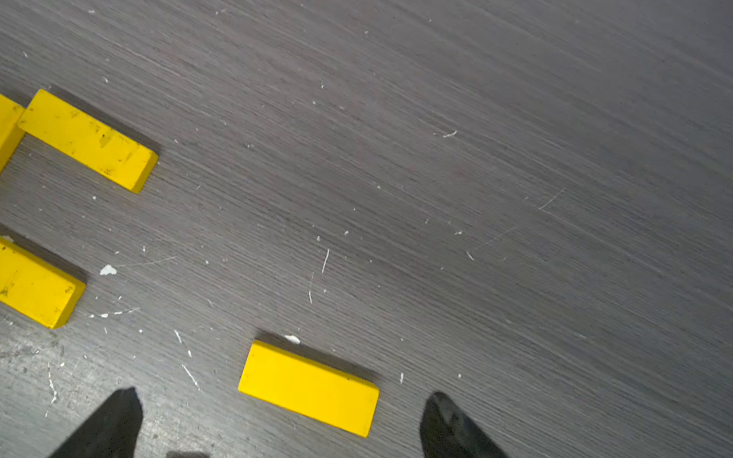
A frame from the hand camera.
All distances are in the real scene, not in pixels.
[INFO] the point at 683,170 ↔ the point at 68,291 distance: 469 millimeters
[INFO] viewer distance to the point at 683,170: 343 millimeters
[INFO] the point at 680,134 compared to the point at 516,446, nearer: the point at 516,446
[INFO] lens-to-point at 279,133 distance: 262 millimeters
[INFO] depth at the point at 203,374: 235 millimeters
